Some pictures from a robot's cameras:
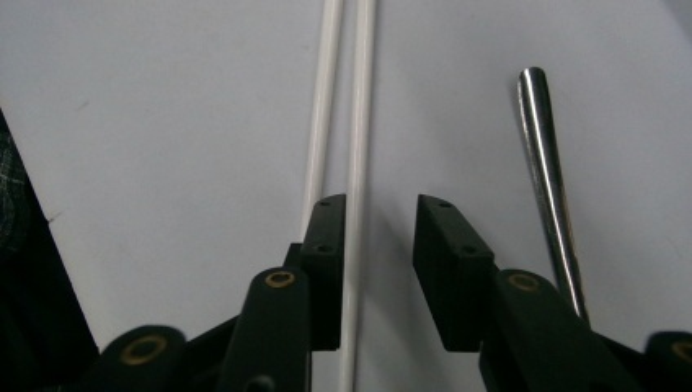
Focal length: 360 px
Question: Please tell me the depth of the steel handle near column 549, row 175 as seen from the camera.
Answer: 11.7 centimeters.

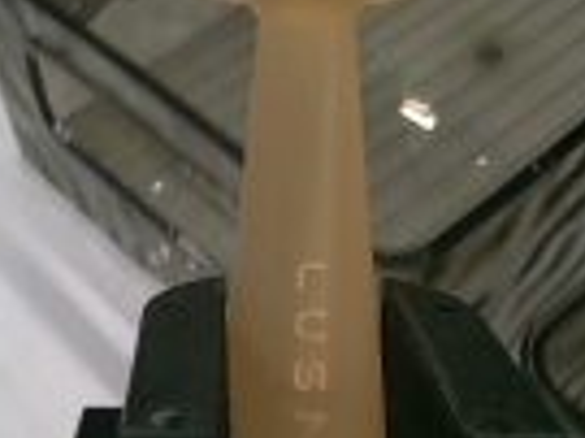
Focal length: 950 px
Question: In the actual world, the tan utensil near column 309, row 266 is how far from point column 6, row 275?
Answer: 17.0 centimeters.

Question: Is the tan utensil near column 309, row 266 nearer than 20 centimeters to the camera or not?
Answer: Yes.

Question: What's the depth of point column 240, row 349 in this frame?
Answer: 9.4 centimeters.

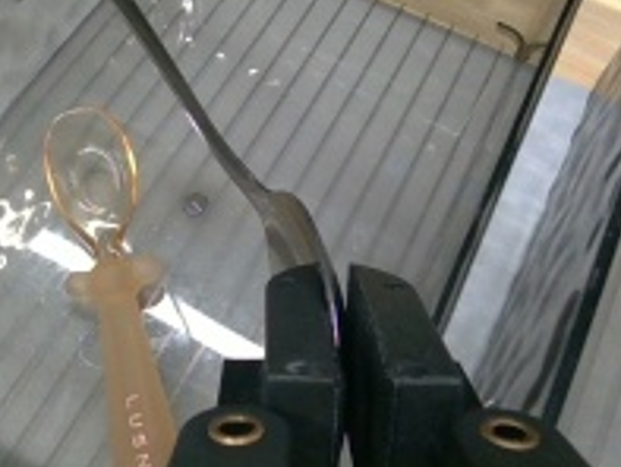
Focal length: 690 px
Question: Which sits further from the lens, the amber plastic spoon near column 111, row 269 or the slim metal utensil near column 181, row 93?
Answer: The slim metal utensil.

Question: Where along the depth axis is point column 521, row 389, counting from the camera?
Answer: 14.6 centimeters.

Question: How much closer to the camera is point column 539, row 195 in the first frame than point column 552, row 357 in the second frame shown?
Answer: 2.8 centimeters.

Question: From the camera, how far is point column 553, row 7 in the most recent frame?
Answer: 24.8 centimeters.

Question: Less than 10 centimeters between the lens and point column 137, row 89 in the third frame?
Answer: No.

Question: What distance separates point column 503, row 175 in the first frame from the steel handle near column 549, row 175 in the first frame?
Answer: 1.4 centimeters.

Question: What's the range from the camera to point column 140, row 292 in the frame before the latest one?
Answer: 24.4 centimeters.

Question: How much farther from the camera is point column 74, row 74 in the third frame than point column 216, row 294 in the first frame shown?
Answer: 11.4 centimeters.

